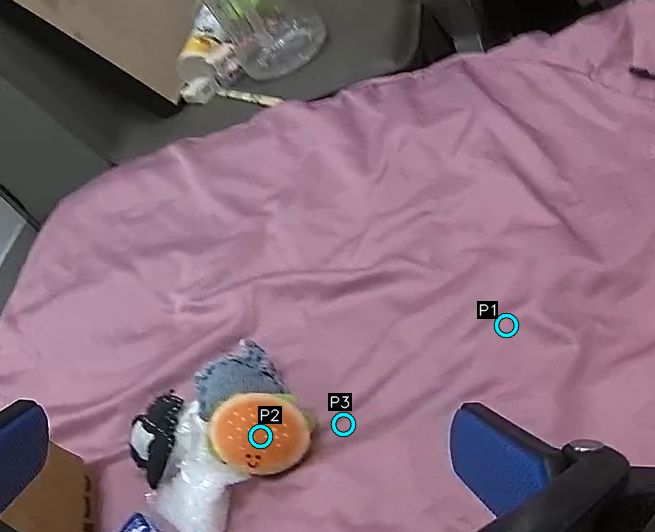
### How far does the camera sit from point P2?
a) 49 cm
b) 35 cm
b) 35 cm

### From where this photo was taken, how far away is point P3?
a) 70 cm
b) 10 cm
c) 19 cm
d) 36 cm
d) 36 cm

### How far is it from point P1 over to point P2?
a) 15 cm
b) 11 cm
a) 15 cm

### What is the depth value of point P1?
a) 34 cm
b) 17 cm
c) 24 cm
a) 34 cm

